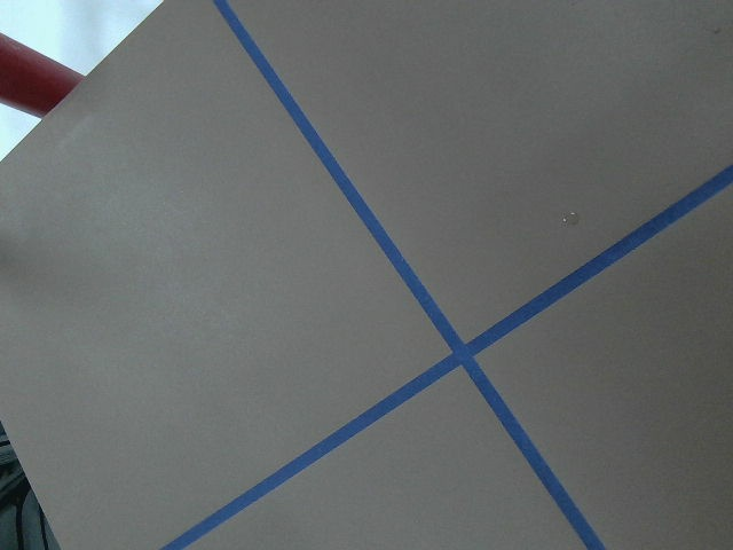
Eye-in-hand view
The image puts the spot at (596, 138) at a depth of 36.5 centimeters.
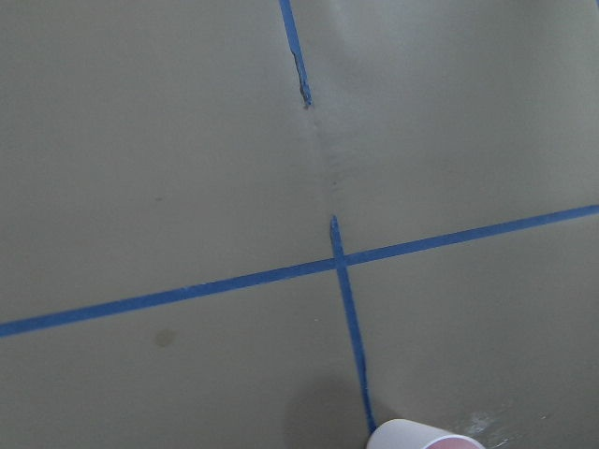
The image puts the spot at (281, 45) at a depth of 40.4 centimeters.
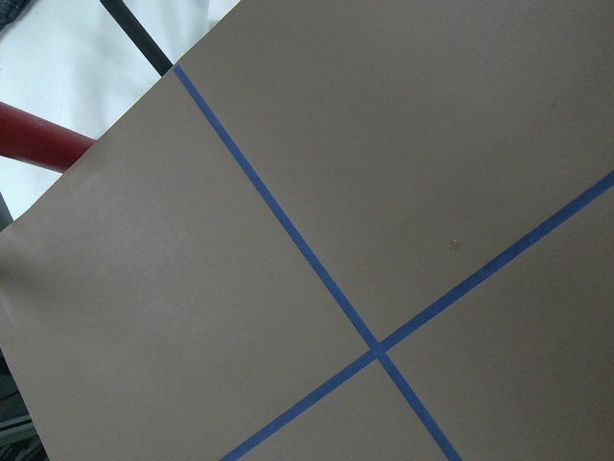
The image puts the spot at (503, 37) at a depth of 41.6 centimeters.
